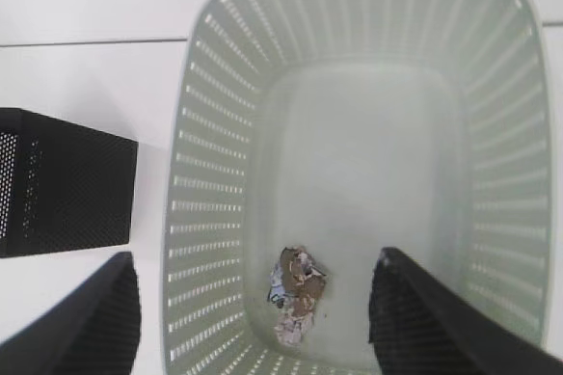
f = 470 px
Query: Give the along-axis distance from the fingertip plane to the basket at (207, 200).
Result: around 12.4cm
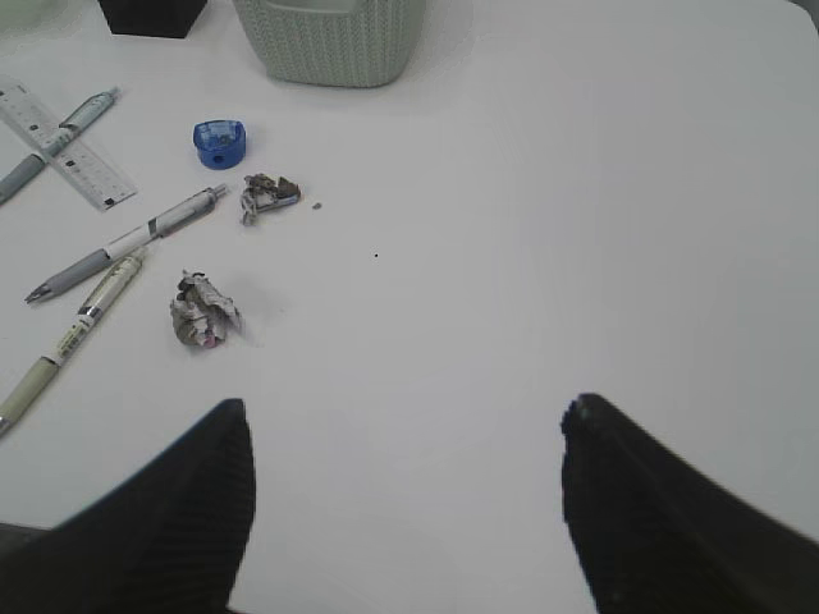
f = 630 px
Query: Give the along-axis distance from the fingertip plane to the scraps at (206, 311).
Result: around 24.0cm
